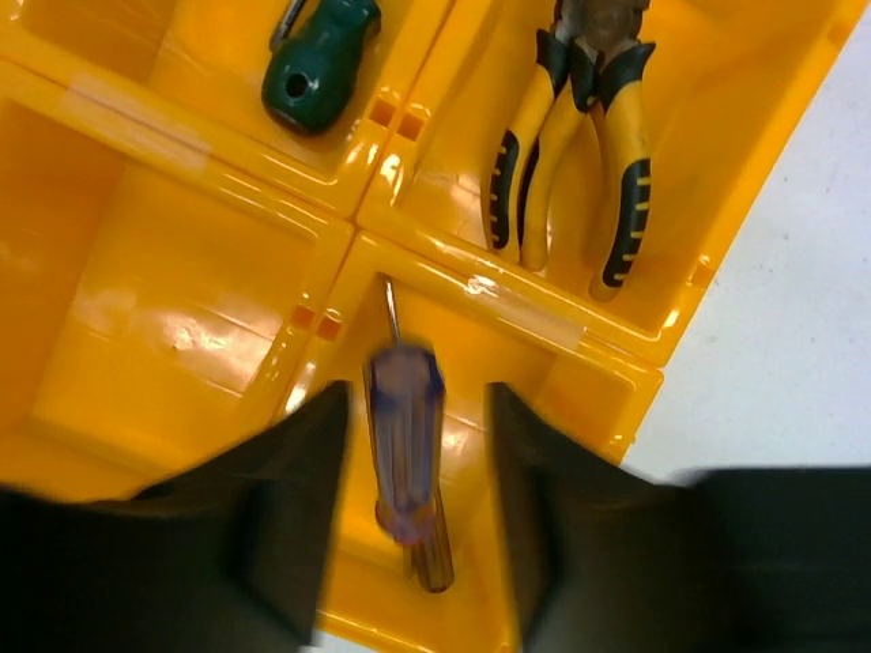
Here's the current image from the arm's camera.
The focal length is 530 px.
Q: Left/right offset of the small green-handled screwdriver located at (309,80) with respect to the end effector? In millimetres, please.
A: left 43 millimetres
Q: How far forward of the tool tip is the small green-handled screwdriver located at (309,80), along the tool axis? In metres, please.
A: 0.118 metres
